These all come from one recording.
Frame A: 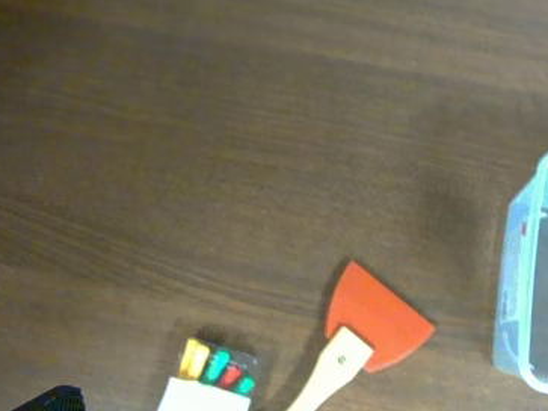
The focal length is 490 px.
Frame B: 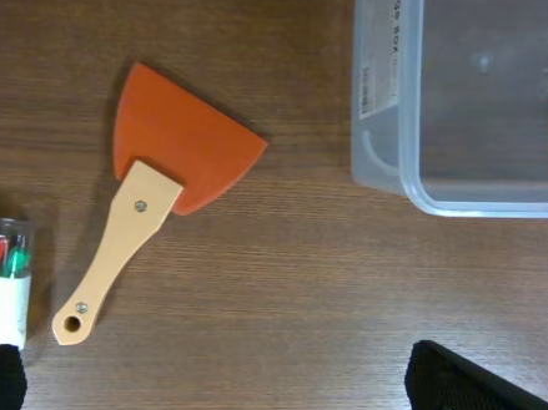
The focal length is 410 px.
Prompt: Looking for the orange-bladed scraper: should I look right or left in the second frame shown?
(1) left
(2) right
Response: 1

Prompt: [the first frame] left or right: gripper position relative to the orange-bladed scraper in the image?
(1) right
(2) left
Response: 2

